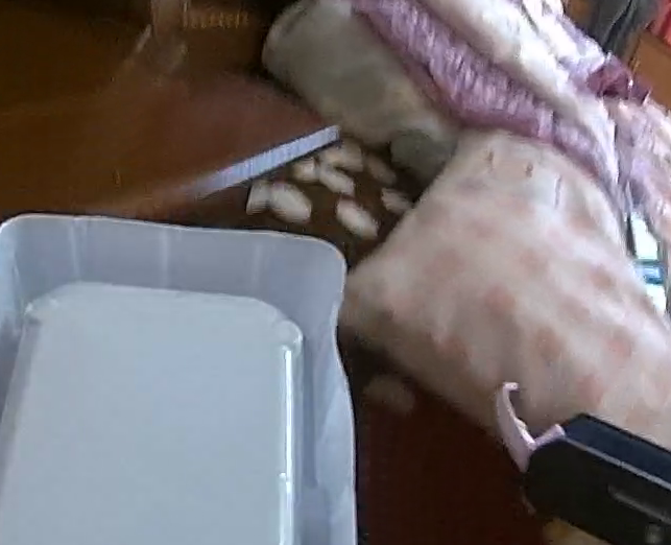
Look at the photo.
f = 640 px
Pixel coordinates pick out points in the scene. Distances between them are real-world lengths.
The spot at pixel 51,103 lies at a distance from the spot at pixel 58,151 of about 2.0 inches.
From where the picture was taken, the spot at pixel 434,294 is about 13.5 inches away.
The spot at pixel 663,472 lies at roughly 5.7 inches from the camera.
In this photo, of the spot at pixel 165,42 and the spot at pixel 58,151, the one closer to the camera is the spot at pixel 58,151.
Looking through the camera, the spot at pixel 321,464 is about 4.1 inches away.
